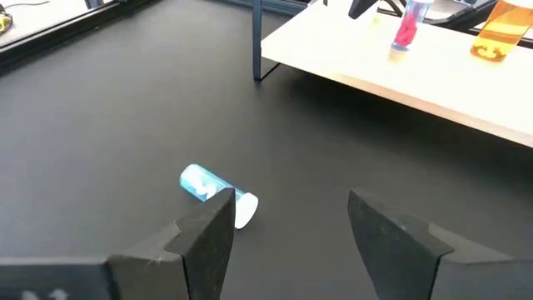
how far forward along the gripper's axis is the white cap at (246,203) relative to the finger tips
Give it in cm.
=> Close to 7.6 centimetres.
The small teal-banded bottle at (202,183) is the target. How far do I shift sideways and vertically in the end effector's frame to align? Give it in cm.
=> It's 6.2 centimetres to the left and 3.9 centimetres down.
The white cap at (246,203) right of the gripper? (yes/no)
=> no
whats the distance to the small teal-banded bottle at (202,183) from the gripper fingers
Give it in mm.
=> Something like 118 millimetres.
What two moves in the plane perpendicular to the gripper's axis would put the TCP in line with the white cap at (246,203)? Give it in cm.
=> To line the gripper up with the white cap at (246,203) in its own frame, it should move 2.6 centimetres to the left and 4.7 centimetres down.
